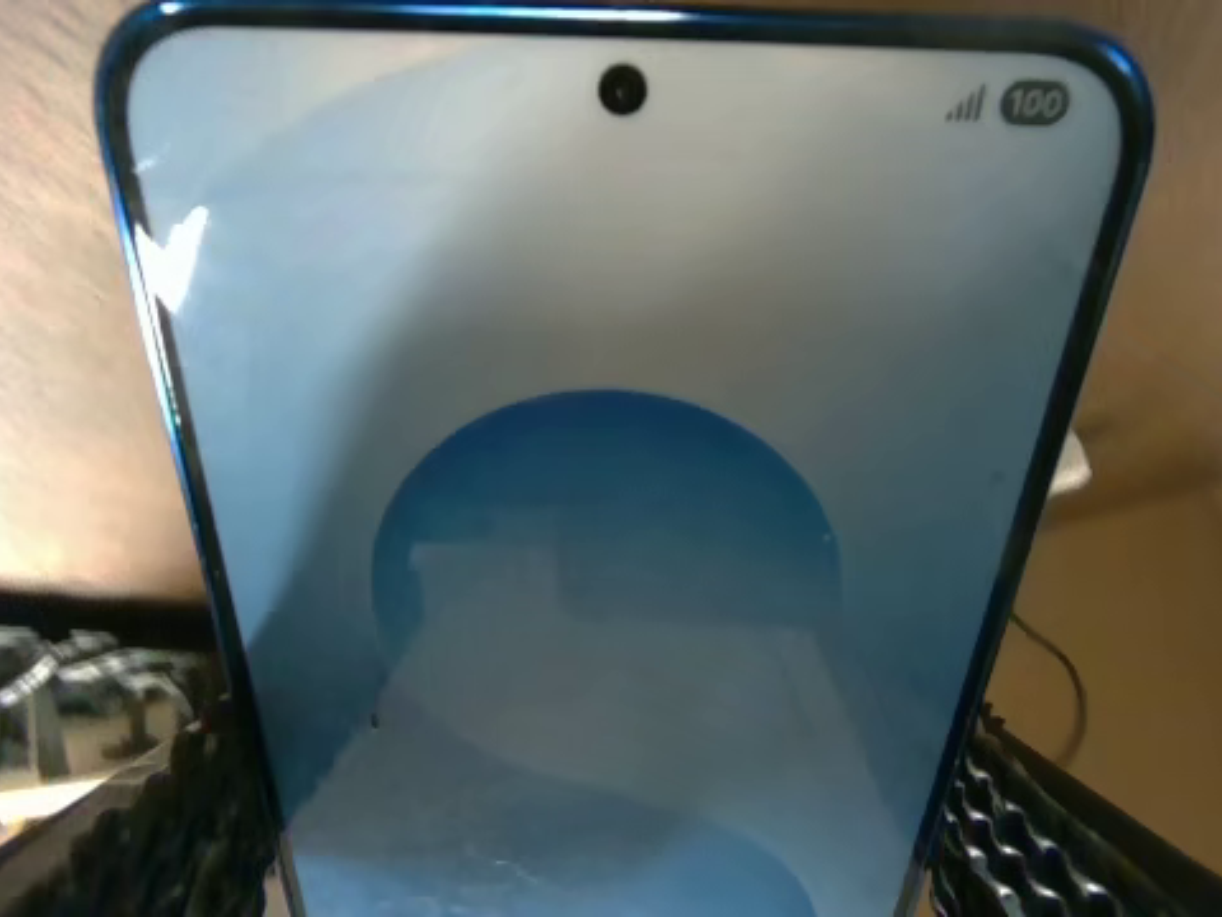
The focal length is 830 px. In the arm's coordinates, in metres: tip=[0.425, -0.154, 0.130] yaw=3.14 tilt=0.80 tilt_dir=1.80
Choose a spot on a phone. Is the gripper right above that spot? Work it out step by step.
Phone: at (622, 284)
Where the gripper would land: (612, 753)
Error right in the image ≈ 0.009 m
Error up in the image ≈ 0.043 m
Image right, in the arm's axes = (cos(yaw), sin(yaw)) = (cos(3.14), sin(3.14)) = (-1.000, 0.002)
Image up, in the arm's axes = (-sin(yaw), cos(yaw)) = (-0.002, -1.000)
Move = error right × image right + error up × image up = 0.009 × (-1.000, 0.002) + 0.043 × (-0.002, -1.000) = (-0.009, -0.043) m
New position = tip + move = (0.425, -0.154) + (-0.009, -0.043) = (0.416, -0.197) m
Length of the move = √((-0.009)² + (-0.043)²) = 0.044 m
Lined up (within 0.02 m)? 0.044 ≥ 0.02, so no
